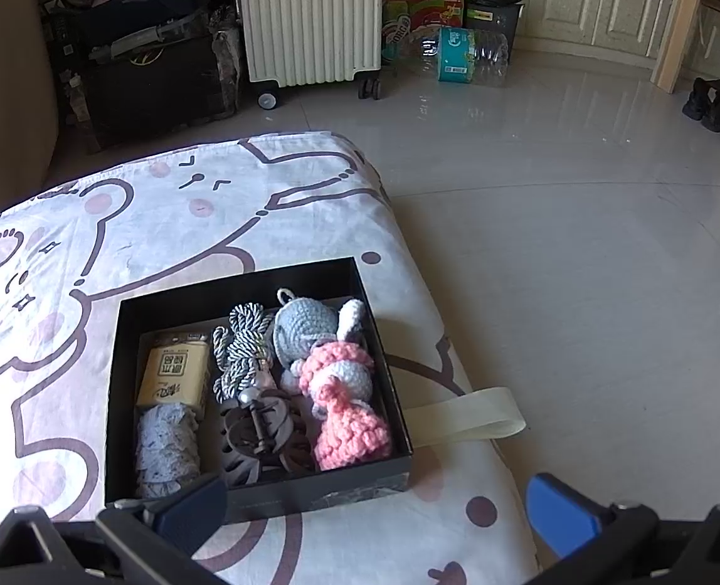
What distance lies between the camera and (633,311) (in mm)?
649

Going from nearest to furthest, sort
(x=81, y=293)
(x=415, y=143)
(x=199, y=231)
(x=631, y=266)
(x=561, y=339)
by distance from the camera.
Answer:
(x=81, y=293) → (x=199, y=231) → (x=561, y=339) → (x=631, y=266) → (x=415, y=143)

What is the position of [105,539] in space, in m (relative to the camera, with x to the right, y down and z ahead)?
(-0.048, 0.043, 0.068)

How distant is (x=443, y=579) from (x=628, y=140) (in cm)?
124.4

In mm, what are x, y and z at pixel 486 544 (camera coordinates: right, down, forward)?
(87, 172, 279)

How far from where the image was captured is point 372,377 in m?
0.332

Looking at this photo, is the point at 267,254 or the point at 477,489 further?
the point at 267,254

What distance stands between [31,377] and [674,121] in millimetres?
1786

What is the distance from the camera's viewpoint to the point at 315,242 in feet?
1.602

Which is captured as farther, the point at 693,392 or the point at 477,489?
the point at 693,392

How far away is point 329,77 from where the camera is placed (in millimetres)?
1125

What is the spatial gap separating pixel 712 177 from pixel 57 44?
188.4cm

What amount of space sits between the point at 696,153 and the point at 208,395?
1.460 meters

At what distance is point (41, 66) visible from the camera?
2.949 ft

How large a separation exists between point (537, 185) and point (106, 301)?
795 mm

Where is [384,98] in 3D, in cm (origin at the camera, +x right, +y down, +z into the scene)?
(5.9, -52.1, 117.3)

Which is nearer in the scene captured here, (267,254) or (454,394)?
(454,394)

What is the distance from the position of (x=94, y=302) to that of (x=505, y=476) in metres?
0.430

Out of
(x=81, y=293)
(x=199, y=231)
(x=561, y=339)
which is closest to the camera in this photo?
(x=81, y=293)

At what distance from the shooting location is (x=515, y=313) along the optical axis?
25.31 inches

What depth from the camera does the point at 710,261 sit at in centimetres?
75.0

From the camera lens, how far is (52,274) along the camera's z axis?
1.558 ft

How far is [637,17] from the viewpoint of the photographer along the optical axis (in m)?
1.520
